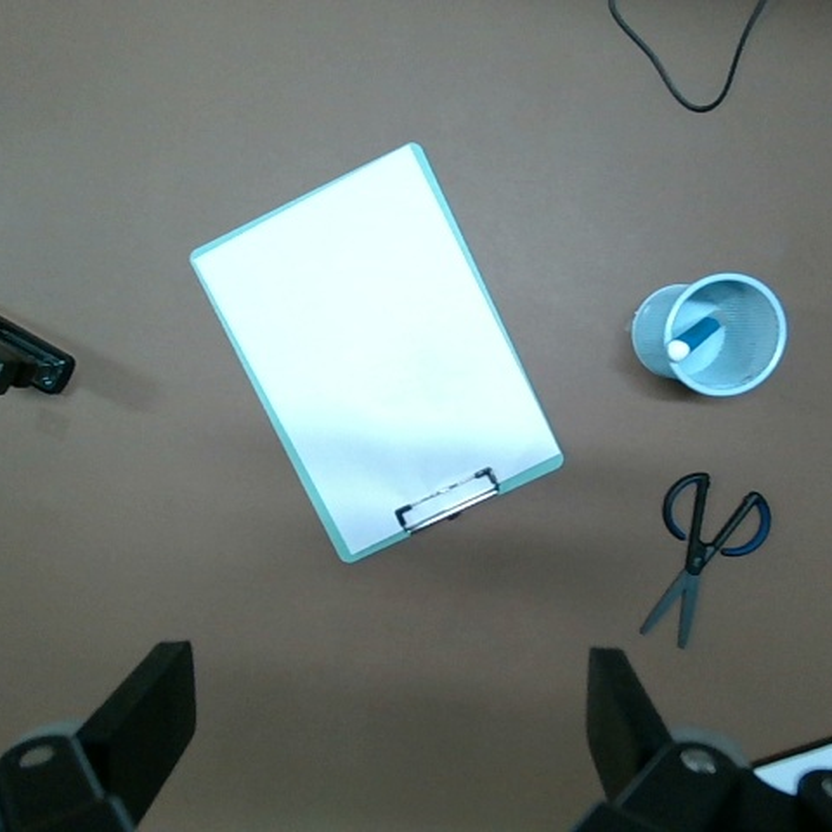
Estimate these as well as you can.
The move that takes the tool tip to the marker near (682,345), in its own frame, is 18.4 cm right, 7.5 cm up and 31.7 cm forward.
